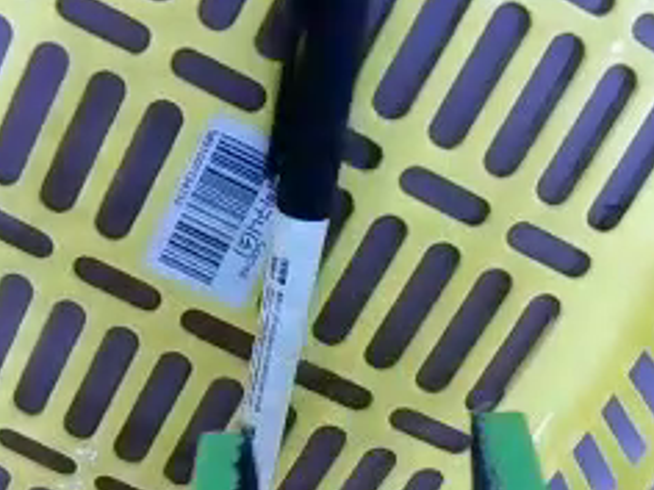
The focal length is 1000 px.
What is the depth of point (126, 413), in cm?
23.8
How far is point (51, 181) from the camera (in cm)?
22.0
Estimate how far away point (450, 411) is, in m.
0.23
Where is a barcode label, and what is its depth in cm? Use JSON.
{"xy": [211, 236], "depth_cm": 22.1}
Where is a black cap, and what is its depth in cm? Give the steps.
Position in the image: (328, 4)
Edge pixels: (278, 91), (350, 99)
Size in the image = √((350 − 278)² + (99 − 91)²) = 72 px
Actual size ≈ 1.4 cm
Distance from the camera = focal length × actual size / size in the image = 1000 × 1.4 / 72 = 19.4 cm
